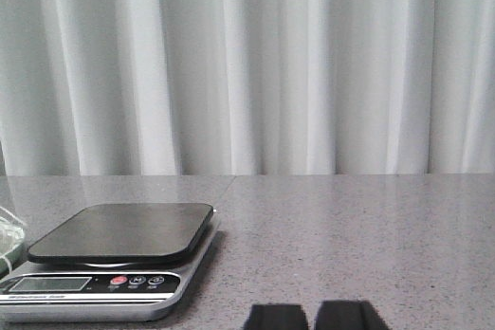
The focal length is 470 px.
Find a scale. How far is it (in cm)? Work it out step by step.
Pixel: (120, 262)
Endpoints: (24, 263), (201, 261)
Size in the image = √((201 − 24)² + (263 − 261)²) = 177 px
True size ≈ 14.8 cm
Depth = focal length × true size ÷ size in the image = 470 × 14.8 ÷ 177 = 39.3 cm
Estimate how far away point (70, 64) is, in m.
0.754
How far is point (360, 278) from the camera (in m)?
0.416
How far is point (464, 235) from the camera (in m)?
0.516
